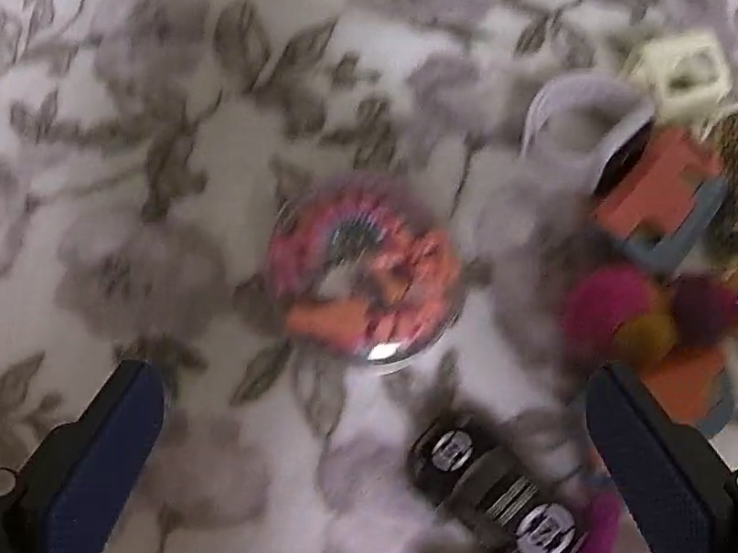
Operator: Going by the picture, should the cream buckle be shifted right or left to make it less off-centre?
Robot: left
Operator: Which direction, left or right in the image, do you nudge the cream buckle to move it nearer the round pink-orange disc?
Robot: left
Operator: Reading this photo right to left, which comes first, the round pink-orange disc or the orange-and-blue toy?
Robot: the orange-and-blue toy
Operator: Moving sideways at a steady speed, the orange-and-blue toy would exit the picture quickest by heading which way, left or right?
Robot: right
